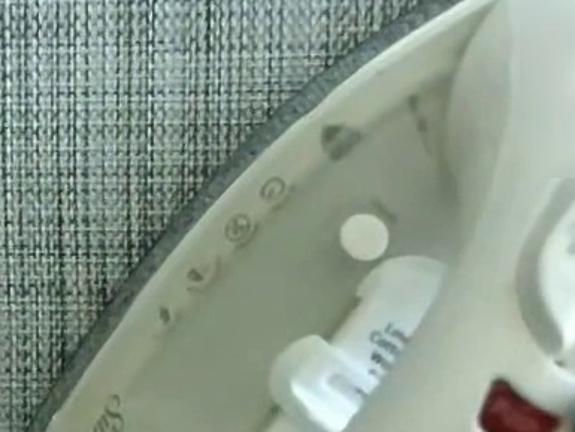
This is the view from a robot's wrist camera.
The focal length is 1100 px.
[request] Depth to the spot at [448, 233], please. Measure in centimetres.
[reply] It's roughly 23.3 cm from the lens.
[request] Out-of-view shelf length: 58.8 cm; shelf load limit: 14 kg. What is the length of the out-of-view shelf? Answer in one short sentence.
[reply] The shelf is 58.8 cm long.
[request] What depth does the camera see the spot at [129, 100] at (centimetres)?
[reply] Close to 27.2 cm.
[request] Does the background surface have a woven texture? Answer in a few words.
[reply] Yes, it does.
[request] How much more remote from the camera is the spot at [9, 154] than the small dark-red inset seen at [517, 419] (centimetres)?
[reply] 9.8 cm, approximately.
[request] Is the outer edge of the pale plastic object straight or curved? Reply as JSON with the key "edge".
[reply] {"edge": "curved"}
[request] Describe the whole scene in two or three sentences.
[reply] A pale, off-white plastic object with a curved edge and a grey rim lies on a woven grey surface. Its face carries faint printed symbols, a round white spot and a raised white part with dark markings. A dark-red patch shows near the lower right corner.
